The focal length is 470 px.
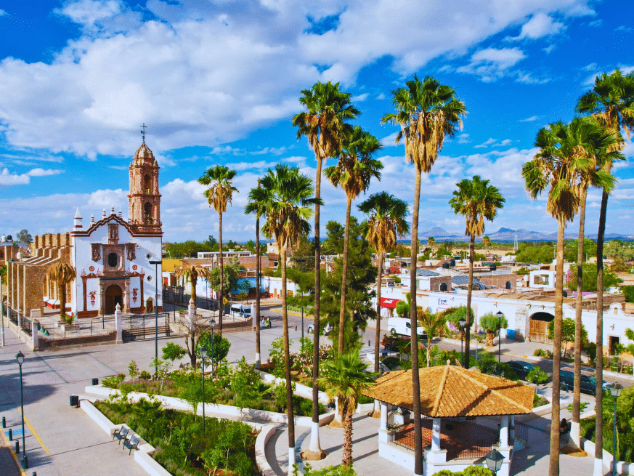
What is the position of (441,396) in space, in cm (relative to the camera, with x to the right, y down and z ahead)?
(398, 505, 1513)

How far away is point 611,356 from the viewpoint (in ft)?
103

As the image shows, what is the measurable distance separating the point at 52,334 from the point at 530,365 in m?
32.9

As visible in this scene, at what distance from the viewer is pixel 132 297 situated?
44.3 meters

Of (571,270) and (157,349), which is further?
(571,270)

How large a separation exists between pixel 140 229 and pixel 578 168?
132 feet

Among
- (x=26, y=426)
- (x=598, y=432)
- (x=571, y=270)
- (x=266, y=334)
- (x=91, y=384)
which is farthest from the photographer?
(x=571, y=270)

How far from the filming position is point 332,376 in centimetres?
1420

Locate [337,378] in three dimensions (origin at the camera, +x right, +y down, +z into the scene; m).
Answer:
(0.60, 4.15, 14.05)

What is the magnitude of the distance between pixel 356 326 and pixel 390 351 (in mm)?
7833

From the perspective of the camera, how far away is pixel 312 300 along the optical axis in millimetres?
33362

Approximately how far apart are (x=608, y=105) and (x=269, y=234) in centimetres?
1198

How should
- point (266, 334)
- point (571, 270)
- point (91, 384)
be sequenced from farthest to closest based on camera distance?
point (571, 270)
point (266, 334)
point (91, 384)

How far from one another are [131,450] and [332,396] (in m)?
7.70

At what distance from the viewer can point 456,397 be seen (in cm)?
1519

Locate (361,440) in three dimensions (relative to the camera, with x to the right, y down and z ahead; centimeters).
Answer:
(164, 752, 1760)

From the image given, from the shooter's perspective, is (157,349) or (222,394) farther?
(157,349)

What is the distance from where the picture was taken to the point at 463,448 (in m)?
16.2

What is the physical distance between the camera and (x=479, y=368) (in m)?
24.9

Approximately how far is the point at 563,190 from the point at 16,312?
149 feet

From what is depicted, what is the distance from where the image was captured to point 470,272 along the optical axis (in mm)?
24165

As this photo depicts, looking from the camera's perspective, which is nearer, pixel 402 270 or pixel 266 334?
pixel 266 334

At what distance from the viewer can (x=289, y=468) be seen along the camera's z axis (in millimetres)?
14995
